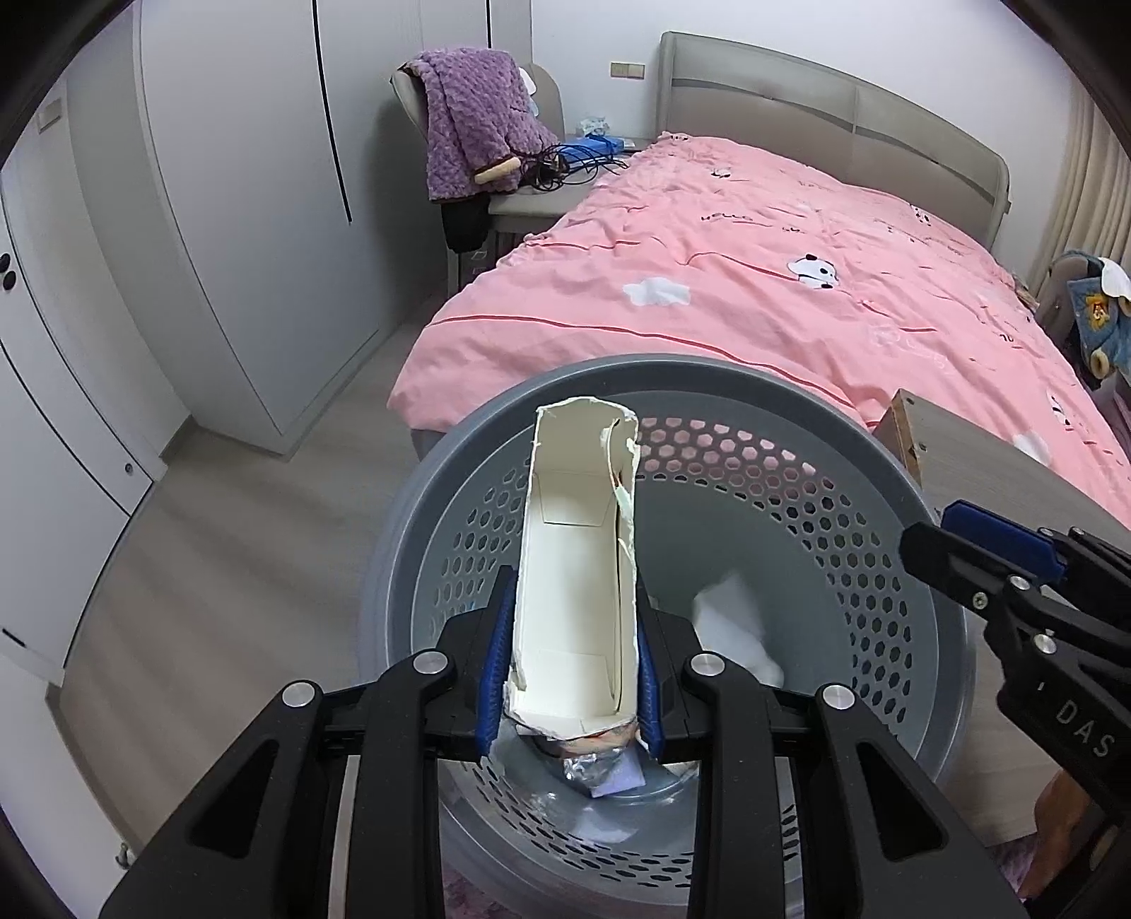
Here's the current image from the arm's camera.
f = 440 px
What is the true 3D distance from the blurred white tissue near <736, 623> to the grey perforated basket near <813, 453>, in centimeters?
Straight line: 13.2 cm.
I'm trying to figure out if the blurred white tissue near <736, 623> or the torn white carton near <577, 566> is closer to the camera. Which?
It's the torn white carton.
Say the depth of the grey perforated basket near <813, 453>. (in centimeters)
The grey perforated basket near <813, 453> sits about 21.6 cm away.
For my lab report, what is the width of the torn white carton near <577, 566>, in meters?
I'd say 0.027 m.
